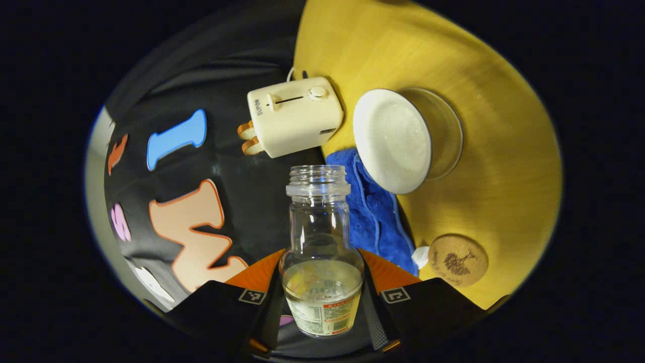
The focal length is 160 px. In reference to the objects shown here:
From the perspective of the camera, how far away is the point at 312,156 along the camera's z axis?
0.468 metres

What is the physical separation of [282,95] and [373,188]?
238mm

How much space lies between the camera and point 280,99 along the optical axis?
24.2 centimetres

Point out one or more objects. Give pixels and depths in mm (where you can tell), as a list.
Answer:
- white teacup (393,141)
- small white cap (420,257): 164 mm
- round cork coaster (457,259)

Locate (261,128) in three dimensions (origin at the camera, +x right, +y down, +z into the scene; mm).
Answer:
(-101, -102, 241)

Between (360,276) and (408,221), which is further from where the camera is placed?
(408,221)

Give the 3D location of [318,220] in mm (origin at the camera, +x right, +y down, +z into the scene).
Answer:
(-2, 23, 86)

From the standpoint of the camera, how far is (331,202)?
87 mm

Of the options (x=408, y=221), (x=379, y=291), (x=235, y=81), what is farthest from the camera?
(x=235, y=81)

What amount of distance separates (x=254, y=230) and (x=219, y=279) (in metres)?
0.221

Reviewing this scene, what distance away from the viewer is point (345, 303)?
7.2cm

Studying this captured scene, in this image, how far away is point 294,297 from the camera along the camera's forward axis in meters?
0.074

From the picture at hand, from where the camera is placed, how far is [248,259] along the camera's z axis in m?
0.367

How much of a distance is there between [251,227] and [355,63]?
47.2 cm

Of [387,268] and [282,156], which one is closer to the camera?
[387,268]

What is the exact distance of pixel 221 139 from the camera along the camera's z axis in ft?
1.387

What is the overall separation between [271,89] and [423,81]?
24.5cm

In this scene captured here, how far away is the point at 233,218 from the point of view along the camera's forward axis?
0.381m
